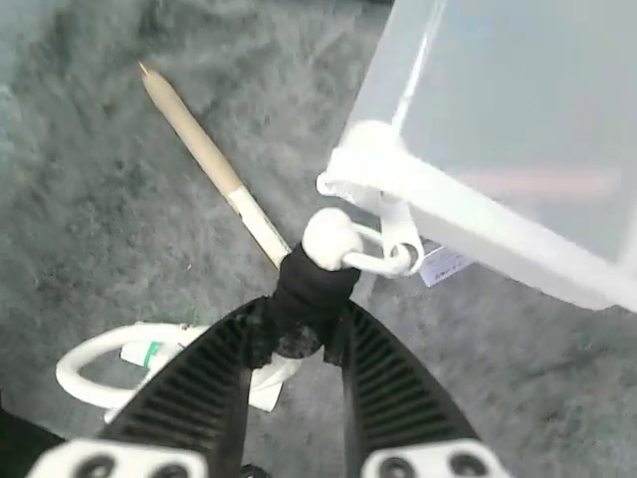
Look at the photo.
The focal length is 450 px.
<question>Could you estimate how far the spot at (173, 388) is from the camera?
A: 16.1 cm
B: 5.3 cm
C: 3.1 cm
D: 9.3 cm</question>
<answer>D: 9.3 cm</answer>
<question>For the spot at (139, 148) and the spot at (550, 420), which is farther from the camera?
A: the spot at (550, 420)
B: the spot at (139, 148)</question>
<answer>A: the spot at (550, 420)</answer>
<question>The spot at (139, 148) from the spot at (191, 177), distance?
A: 5.5 cm
B: 2.8 cm</question>
<answer>B: 2.8 cm</answer>
<question>How far off is the spot at (191, 177) from whoever took this picture?
A: 22.2 cm
B: 34.6 cm</question>
<answer>A: 22.2 cm</answer>
<question>Between the spot at (25, 296) and the spot at (403, 216), which is nearer the lens?
A: the spot at (25, 296)
B: the spot at (403, 216)</question>
<answer>B: the spot at (403, 216)</answer>
<question>In this picture, how far from the camera is the spot at (107, 32)?
A: 20.5 cm
B: 29.0 cm</question>
<answer>A: 20.5 cm</answer>
<question>Measure the straight-line distance from the spot at (25, 296) to the spot at (173, 388).
A: 19.2 cm
B: 31.5 cm</question>
<answer>A: 19.2 cm</answer>
<question>Now find how far the spot at (403, 216) is from the spot at (107, 32).
A: 17.0 cm
B: 12.0 cm
C: 8.5 cm</question>
<answer>A: 17.0 cm</answer>
